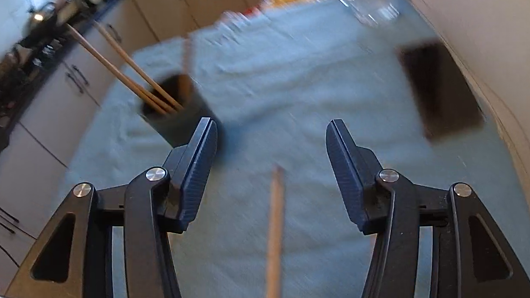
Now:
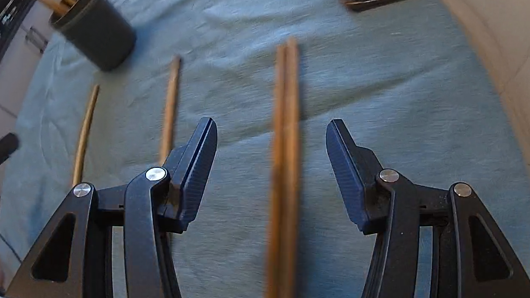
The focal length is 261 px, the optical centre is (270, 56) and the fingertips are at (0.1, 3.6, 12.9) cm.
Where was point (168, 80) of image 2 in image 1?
[269, 187]
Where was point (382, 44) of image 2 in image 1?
[453, 169]
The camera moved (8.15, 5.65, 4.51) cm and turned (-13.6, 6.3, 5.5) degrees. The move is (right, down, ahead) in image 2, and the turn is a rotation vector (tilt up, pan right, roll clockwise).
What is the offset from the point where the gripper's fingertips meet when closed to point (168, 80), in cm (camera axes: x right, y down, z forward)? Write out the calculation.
In image 1: (269, 187)
Lens distortion: too large to triangulate
Estimated depth ≈ 24.4 cm
Right of the camera ≈ -10.1 cm
Down from the camera ≈ 2.4 cm
Offset = (right, down, depth) - fingertips = (-10.1, 2.4, 24.4) - (0.1, 3.6, 12.9) = (-10.2, -1.2, 11.5) cm
Between the fingers? no
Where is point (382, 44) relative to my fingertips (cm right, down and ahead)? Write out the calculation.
In image 1: (453, 169)
Lens distortion: too large to triangulate
Estimated depth ≈ 19.2 cm
Right of the camera ≈ 8.9 cm
Down from the camera ≈ -0.9 cm
Offset = (right, down, depth) - fingertips = (8.9, -0.9, 19.2) - (0.1, 3.6, 12.9) = (8.8, -4.5, 6.3) cm
Between the fingers? no
